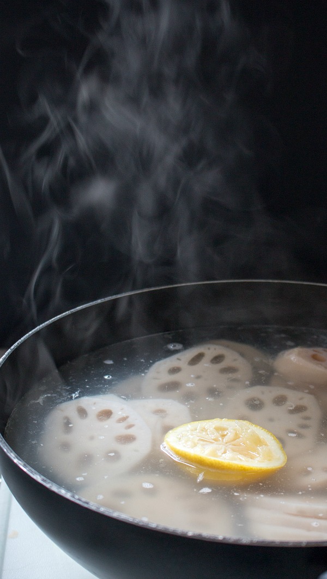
Measured along its longest side, the lemon slice located at (225, 449) is about 6.1 centimeters.
The maximum extent of the sliced lotus root located at (164, 503) is roughly 7.0 centimeters.
From where the picture was taken, the lemon slice located at (225, 449) is about 42.1 centimeters away.
The distance from the camera to the sliced lotus root located at (164, 503) is 40.0 centimeters.
